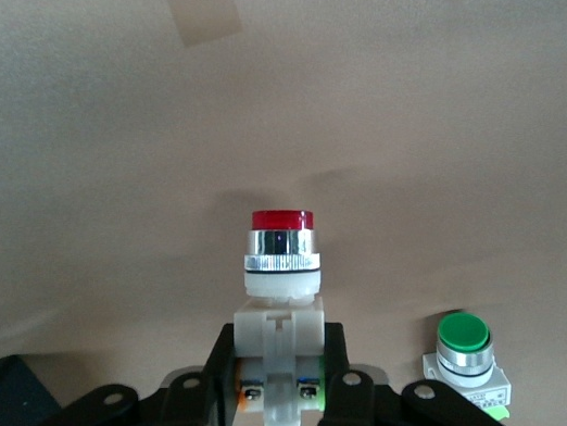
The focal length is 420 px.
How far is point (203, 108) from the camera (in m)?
0.170
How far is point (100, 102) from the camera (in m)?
0.166
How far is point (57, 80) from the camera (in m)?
0.161
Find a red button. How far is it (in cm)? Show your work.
Pixel: (282, 218)
Edges: (252, 220), (312, 220)
Size in pixels = 312 - 252 = 60 px
True size: about 2.1 cm
Depth = focal length * true size / size in pixels = 420 * 2.1 / 60 = 14.7 cm
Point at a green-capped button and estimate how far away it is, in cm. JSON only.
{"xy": [464, 333], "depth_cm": 21.0}
